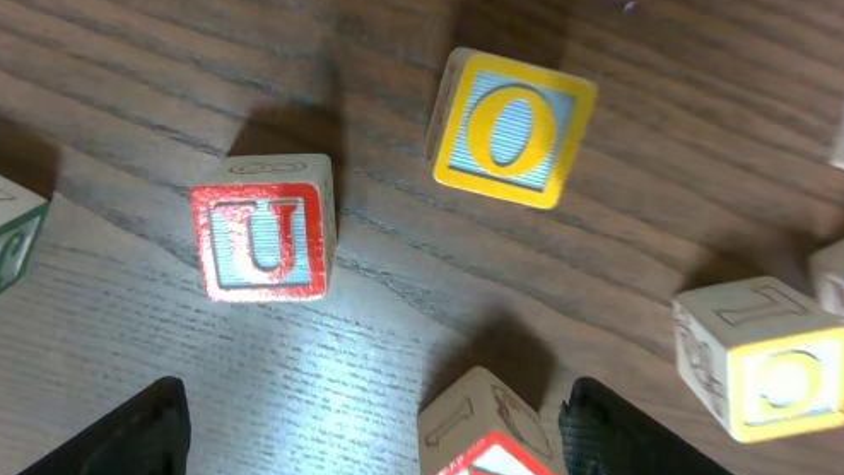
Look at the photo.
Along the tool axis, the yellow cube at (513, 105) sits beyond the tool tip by 4.8 cm.
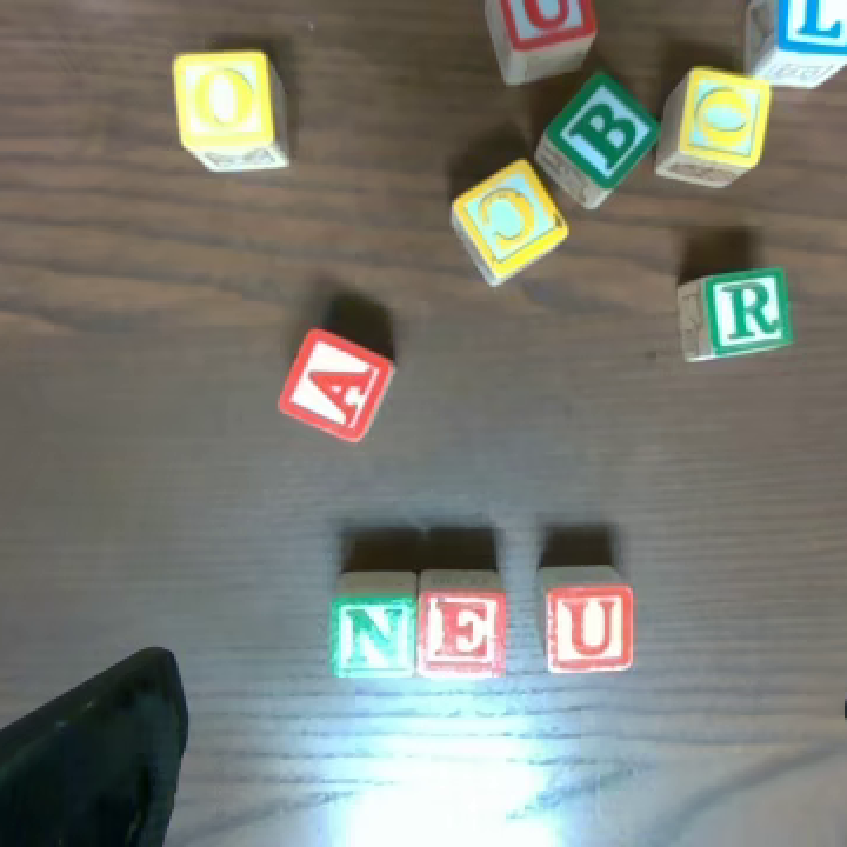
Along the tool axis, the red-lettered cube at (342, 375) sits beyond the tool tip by 16.5 cm.
